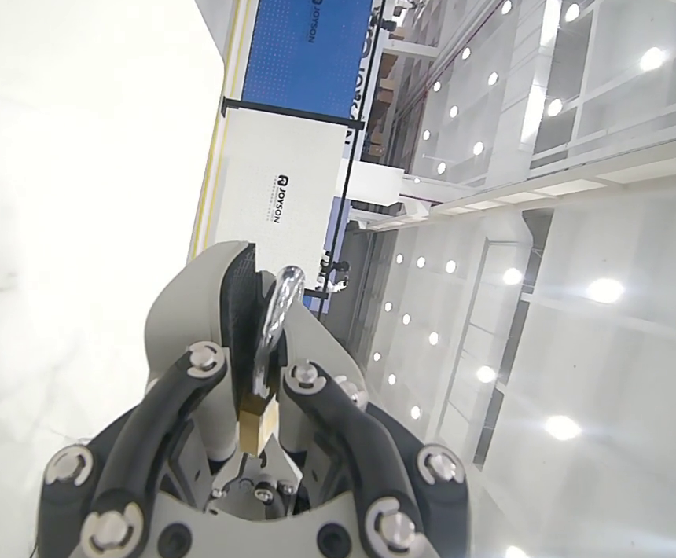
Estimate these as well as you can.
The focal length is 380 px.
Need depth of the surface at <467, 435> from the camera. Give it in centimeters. approx. 742.1 cm
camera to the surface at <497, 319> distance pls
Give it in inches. approx. 282.9 in
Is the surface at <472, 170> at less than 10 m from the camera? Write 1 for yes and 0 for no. 1
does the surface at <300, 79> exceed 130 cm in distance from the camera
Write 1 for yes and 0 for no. 1
